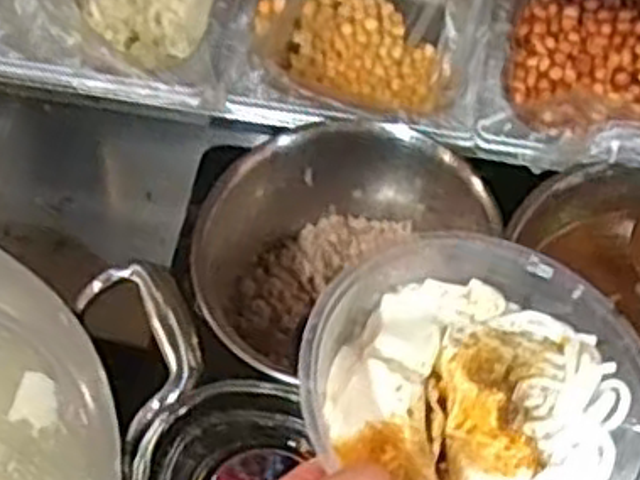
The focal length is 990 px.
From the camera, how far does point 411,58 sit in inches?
26.87

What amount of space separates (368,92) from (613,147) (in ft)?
0.64

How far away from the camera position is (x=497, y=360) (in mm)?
398

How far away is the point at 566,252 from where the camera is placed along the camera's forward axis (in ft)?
1.78

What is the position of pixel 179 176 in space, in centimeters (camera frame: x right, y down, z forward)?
(-9.9, -4.4, 72.0)

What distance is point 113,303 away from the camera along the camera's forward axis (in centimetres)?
58.1

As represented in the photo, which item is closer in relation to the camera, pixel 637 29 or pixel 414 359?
pixel 414 359

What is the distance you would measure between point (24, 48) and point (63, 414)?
0.732 ft

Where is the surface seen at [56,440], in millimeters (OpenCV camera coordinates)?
(-160, 123, 603)

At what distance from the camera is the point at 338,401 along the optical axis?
391mm

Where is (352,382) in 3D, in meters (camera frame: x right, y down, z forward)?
(0.013, 0.058, 0.392)

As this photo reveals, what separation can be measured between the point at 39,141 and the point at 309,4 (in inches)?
10.34

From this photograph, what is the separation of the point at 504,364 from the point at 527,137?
0.633 ft

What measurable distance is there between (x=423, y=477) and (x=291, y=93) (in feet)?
0.96

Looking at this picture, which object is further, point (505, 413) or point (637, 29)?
point (637, 29)

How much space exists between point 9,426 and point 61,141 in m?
0.28

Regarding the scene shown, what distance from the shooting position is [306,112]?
1.904 ft

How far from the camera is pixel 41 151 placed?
2.677ft

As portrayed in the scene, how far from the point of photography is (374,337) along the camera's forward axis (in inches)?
16.13

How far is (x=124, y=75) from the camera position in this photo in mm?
620
